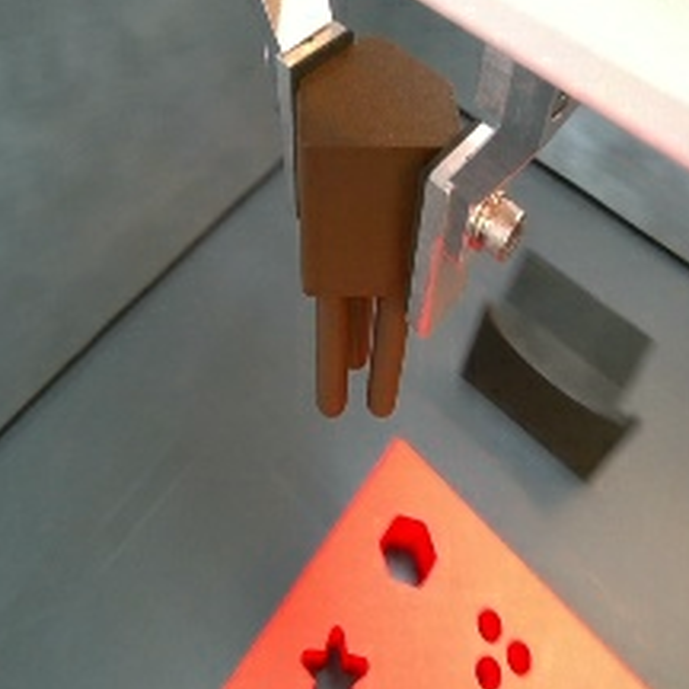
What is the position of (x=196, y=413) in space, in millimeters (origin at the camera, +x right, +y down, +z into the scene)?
(-117, 41, 394)

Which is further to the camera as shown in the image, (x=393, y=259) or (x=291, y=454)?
(x=291, y=454)

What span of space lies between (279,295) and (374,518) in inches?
7.58

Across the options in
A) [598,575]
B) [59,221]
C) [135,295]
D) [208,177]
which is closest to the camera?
[598,575]

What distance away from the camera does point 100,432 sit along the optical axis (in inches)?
15.05

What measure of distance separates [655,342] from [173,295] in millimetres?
435

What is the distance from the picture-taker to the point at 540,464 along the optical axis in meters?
0.394

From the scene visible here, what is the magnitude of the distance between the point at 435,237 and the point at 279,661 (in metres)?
0.227

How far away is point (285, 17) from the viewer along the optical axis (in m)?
0.128

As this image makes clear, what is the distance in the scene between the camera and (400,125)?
0.125m

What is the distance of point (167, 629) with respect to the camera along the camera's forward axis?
1.070 ft

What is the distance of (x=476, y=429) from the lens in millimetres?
405

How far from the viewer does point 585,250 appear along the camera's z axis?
1.629ft

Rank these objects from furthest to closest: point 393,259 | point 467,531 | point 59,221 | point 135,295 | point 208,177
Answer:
point 208,177 → point 135,295 → point 59,221 → point 467,531 → point 393,259

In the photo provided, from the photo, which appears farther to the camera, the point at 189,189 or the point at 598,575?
the point at 189,189

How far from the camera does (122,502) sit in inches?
14.19

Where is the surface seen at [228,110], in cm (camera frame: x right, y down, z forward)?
(-11.2, -16.9, 47.7)

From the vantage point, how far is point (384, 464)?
33.2 cm

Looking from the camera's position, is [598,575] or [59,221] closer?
[598,575]

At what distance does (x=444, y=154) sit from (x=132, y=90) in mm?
393

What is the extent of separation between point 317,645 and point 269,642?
0.027 metres

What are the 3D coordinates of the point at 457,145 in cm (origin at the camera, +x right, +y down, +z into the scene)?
(2.5, -3.4, 11.2)
